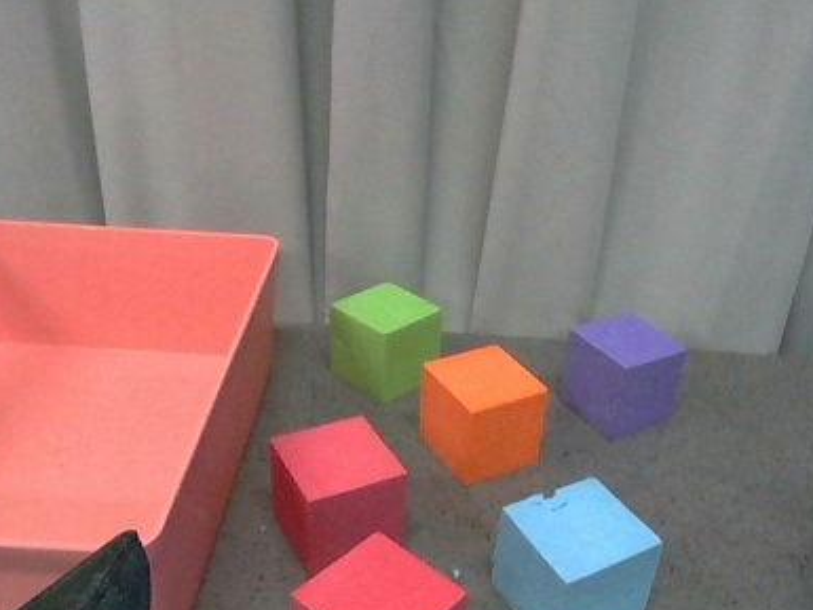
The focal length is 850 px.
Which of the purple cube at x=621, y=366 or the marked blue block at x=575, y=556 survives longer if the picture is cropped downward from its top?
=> The marked blue block
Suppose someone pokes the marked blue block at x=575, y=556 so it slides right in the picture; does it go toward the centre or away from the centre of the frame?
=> Away from the centre
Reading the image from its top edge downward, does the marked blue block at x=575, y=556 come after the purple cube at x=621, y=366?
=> Yes
